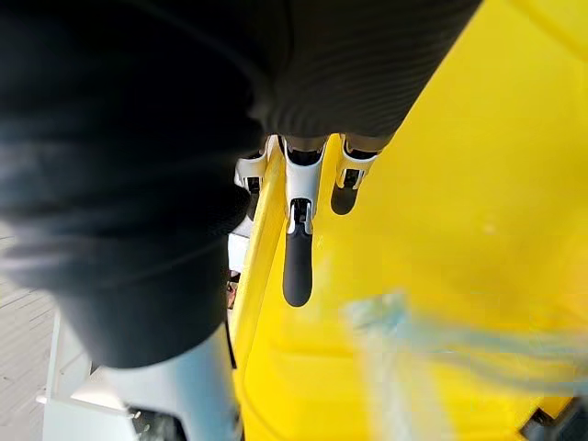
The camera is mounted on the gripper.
Q: Please tell me the depth of the spot at (571, 423) as seen from the camera. Give it in cm. Digits only.
A: 26.1
Q: Which one is more in the foreground, the spot at (571, 61) or the spot at (373, 113)?
A: spot at (373, 113)
Q: whats closer to the camera the spot at (475, 98) or the spot at (227, 269)
A: spot at (227, 269)
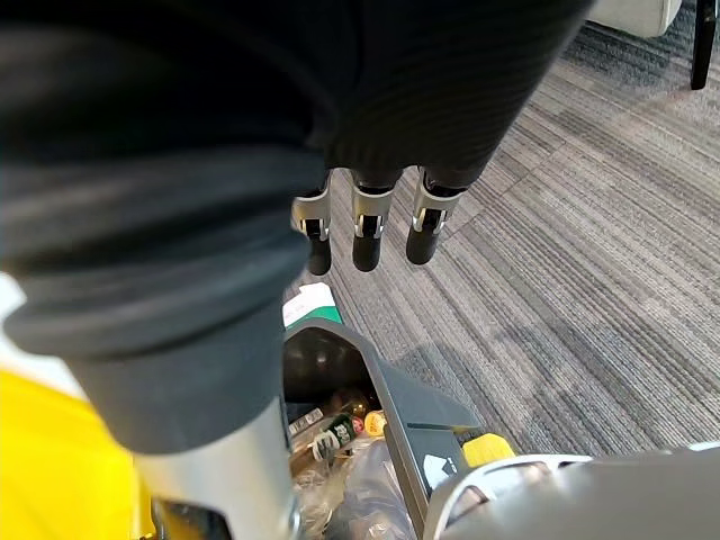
Q: Please tell me the depth of the spot at (637, 60) as seen from the camera. Give it in cm. Digits only.
A: 58.2
Q: Which one is more in the foreground, the spot at (537, 344) or the spot at (455, 91)?
A: spot at (455, 91)
Q: whats closer to the camera the spot at (545, 38) or the spot at (315, 444)
A: spot at (545, 38)
